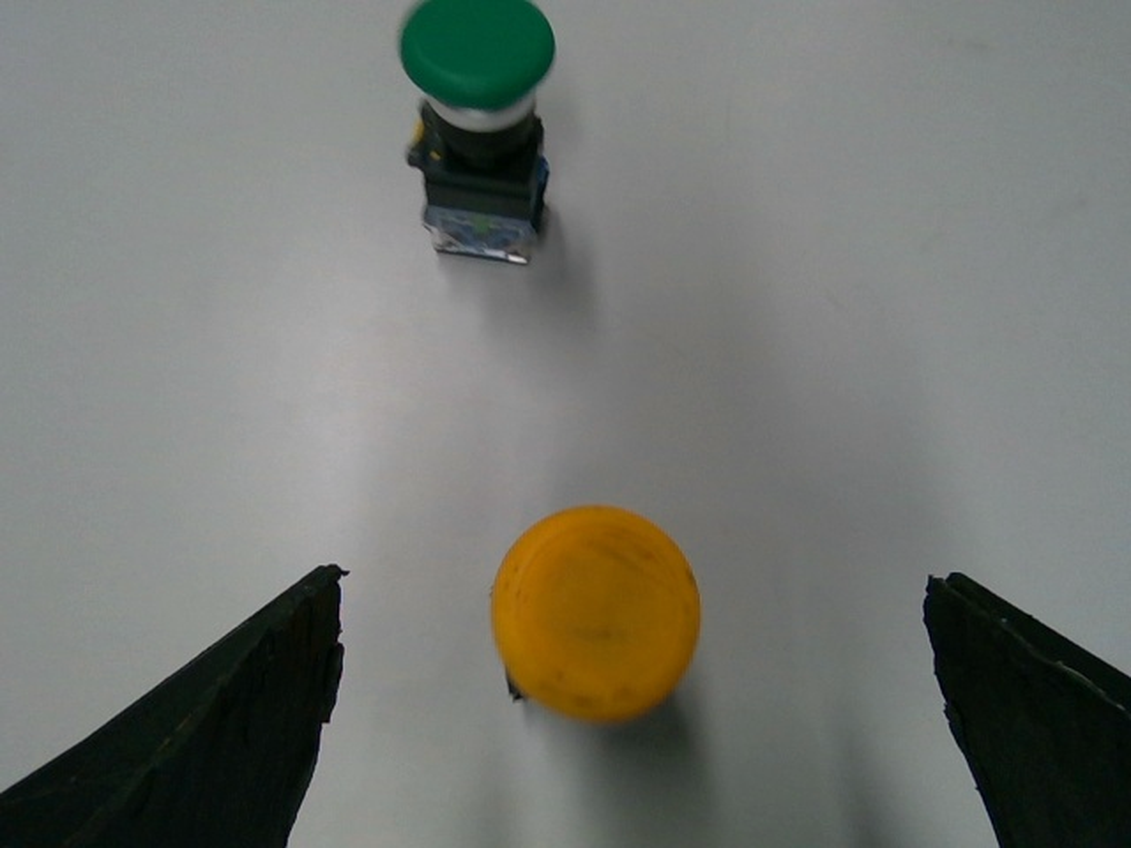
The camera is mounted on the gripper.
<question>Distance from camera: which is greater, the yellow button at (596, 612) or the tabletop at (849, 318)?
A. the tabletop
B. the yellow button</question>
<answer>A</answer>
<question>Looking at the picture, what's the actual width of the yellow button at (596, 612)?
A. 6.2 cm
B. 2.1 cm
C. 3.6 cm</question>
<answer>C</answer>
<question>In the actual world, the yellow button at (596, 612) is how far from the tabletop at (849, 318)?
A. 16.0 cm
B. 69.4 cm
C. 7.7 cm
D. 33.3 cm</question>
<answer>A</answer>
